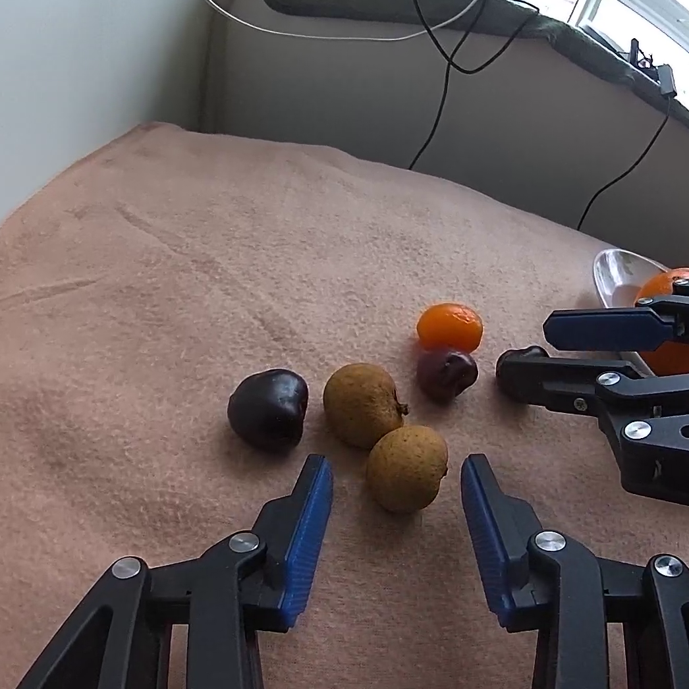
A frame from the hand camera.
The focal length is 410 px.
So the gripper opens to 0.048 metres. Is the dark cherry too wide for it? Format: JSON
=> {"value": false}
Which way does the dark cherry have to go in the picture to reach the pink towel at pixel column 141, row 266? Up or down? Format: JSON
=> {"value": "up"}
On the image's horizontal axis, does the dark cherry fall left or right of the pink towel at pixel column 141, row 266? Format: JSON
=> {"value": "right"}
